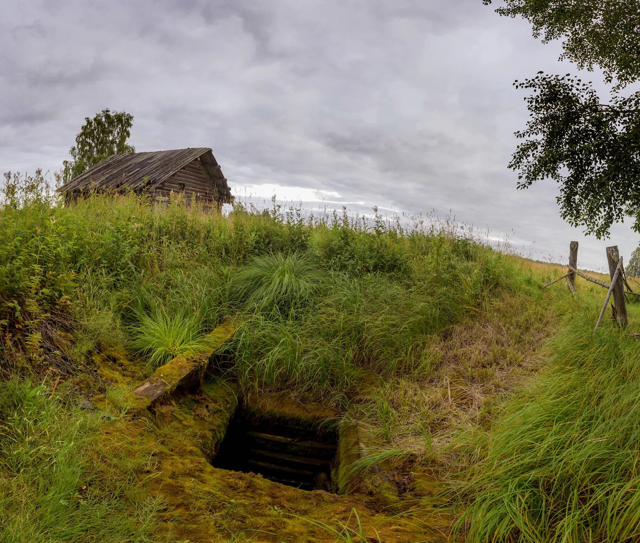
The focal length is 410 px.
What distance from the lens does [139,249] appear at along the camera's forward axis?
6237 mm

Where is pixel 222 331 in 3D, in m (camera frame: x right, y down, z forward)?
(-1.28, 0.79, 5.32)

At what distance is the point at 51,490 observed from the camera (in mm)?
2428

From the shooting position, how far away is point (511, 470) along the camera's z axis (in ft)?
8.80

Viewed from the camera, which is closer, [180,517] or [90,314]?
[180,517]

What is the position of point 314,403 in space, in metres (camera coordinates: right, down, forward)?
(-0.06, 1.54, 4.73)

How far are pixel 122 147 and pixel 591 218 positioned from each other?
3105cm

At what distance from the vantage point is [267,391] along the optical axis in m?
4.84

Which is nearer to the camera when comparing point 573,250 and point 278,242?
point 278,242

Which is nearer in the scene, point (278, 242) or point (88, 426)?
point (88, 426)

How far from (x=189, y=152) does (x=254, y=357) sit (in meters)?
16.5

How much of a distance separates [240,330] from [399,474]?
2682 mm

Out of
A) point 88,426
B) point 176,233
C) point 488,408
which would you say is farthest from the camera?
point 176,233

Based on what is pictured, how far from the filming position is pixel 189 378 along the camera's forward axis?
4364 mm

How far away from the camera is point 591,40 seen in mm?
10593

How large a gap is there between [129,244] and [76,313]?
203 centimetres

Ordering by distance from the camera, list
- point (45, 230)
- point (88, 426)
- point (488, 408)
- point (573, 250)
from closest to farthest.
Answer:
point (88, 426)
point (488, 408)
point (45, 230)
point (573, 250)

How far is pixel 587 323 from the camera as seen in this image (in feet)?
18.5

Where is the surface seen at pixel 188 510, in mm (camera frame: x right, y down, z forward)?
(-834, 1522, 2579)

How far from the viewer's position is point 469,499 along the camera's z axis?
2852 millimetres

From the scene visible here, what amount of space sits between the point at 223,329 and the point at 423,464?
9.84 feet

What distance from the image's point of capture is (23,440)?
9.27 ft

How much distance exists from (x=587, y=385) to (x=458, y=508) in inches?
63.6
